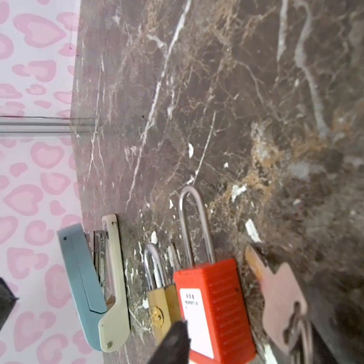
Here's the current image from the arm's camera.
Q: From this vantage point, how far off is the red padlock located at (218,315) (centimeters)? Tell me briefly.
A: The red padlock located at (218,315) has a depth from the camera of 12.8 cm.
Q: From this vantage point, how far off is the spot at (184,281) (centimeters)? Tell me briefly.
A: The spot at (184,281) has a depth from the camera of 15.1 cm.
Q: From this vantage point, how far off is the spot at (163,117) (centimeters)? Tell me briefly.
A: The spot at (163,117) has a depth from the camera of 21.1 cm.
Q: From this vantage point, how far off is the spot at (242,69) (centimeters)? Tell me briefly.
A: The spot at (242,69) has a depth from the camera of 12.0 cm.
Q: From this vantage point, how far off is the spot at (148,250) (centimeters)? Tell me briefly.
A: The spot at (148,250) has a depth from the camera of 23.8 cm.
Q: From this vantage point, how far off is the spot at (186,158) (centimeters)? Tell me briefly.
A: The spot at (186,158) has a depth from the camera of 18.0 cm.
